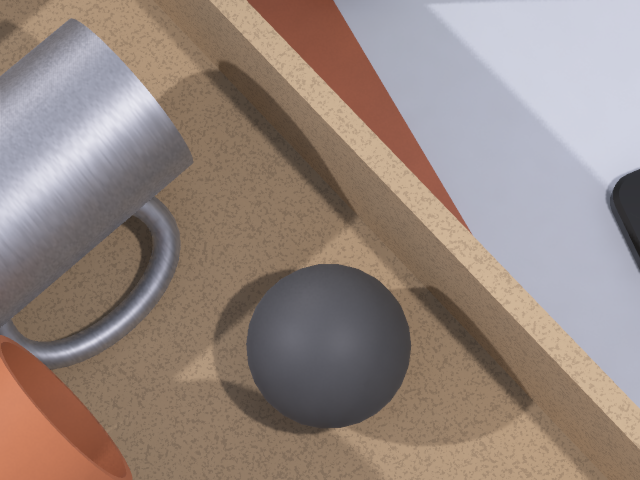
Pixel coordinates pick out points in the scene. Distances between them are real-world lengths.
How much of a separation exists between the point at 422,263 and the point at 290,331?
61 mm

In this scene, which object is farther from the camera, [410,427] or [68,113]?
[410,427]

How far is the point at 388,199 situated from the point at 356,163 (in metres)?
0.02

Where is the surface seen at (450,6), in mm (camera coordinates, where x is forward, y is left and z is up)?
(733, -50, 89)

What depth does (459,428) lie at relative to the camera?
2.250ft

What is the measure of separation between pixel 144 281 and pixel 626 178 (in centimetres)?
17.9

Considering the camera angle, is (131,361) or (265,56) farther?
(131,361)

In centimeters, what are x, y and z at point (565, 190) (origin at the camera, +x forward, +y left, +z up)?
(71.3, -9.1, 1.8)

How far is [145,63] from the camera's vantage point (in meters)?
0.72

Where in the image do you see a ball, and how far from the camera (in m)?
[328,346], 0.637 m

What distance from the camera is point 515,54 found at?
0.73m

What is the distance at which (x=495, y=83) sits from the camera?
72.5cm

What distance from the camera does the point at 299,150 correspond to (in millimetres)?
709

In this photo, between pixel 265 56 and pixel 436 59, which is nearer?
pixel 265 56

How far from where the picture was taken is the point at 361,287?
65.0cm

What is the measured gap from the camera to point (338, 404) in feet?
2.11

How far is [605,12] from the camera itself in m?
0.73

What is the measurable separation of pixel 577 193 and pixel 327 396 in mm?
136
